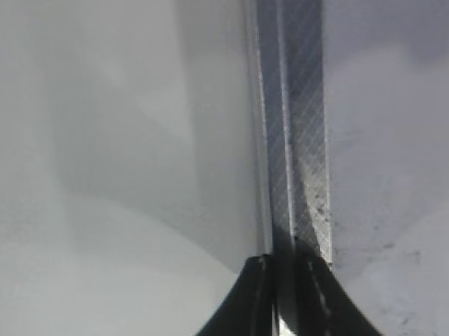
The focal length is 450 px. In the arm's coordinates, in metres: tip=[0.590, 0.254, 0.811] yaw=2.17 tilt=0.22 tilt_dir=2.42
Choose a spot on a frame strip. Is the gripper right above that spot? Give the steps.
Frame strip: at (296, 104)
Where the gripper would land: (282, 281)
Error right in the image ≈ 0.002 m
Error up in the image ≈ 0.049 m
Image right, in the arm's axes = (cos(yaw), sin(yaw)) = (cos(2.17), sin(2.17)) = (-0.564, 0.826)
Image up, in the arm's axes = (-sin(yaw), cos(yaw)) = (-0.826, -0.564)
Move = error right · image right + error up · image up = 0.002 · (-0.564, 0.826) + 0.049 · (-0.826, -0.564) = (-0.042, -0.026) m
Target = tip + move = (0.590, 0.254) + (-0.042, -0.026) = (0.548, 0.228) m
Length of the move = √((-0.042)² + (-0.026)²) = 0.049 m
Lined up (within 0.02 m)? 0.049 ≥ 0.02, so no
